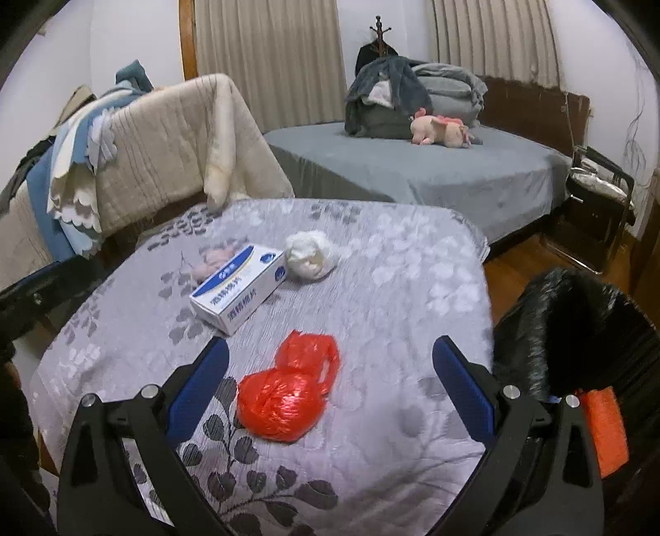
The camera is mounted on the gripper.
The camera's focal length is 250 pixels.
Query: Find the depth of the point at [258, 335].
(A) 0.889 metres (B) 0.111 metres (C) 0.445 metres (D) 0.223 metres
Result: (D) 0.223 metres
Query: Guess how far the point at [295, 423] is from the lens.
(A) 0.063 metres (B) 0.572 metres (C) 0.274 metres (D) 0.132 metres
Result: (D) 0.132 metres
Query: Estimate depth: the point at [512, 417].
(A) 0.140 metres (B) 0.050 metres (C) 0.235 metres (D) 0.084 metres
Result: (B) 0.050 metres
Query: Depth-wise, the point at [303, 329] or the point at [414, 140]: which comes first?
(A) the point at [303, 329] (B) the point at [414, 140]
Result: (A) the point at [303, 329]
Query: Quick one: the point at [159, 348] nearer the lens than the point at [292, 405]?
(A) Yes (B) No
Result: (B) No
